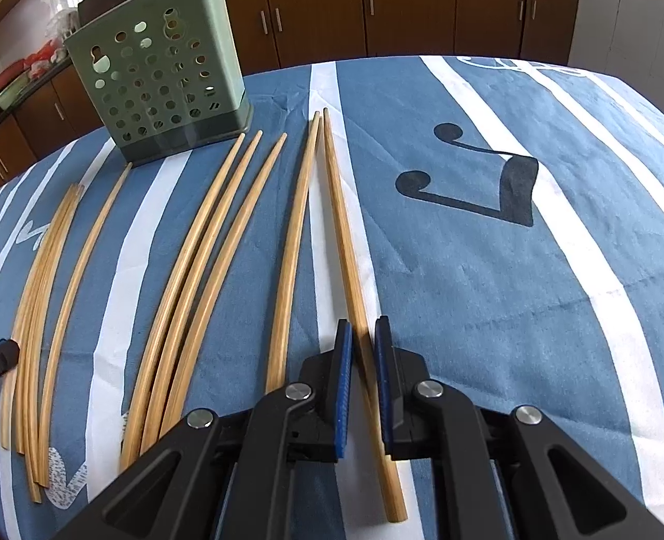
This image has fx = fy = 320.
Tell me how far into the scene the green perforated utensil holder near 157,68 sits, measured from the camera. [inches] In camera coordinates, the green perforated utensil holder near 157,68 has a depth of 6.9 inches.
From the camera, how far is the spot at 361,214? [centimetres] The range from the camera to the spot at 361,214 is 16.8 centimetres.
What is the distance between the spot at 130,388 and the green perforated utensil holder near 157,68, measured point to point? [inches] The 3D distance between the spot at 130,388 and the green perforated utensil holder near 157,68 comes to 8.3 inches.
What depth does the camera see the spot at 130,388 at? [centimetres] Measured from the camera, the spot at 130,388 is 12.7 centimetres away.
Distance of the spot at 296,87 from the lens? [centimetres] The distance between the lens and the spot at 296,87 is 27.8 centimetres.
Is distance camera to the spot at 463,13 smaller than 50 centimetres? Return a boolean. False
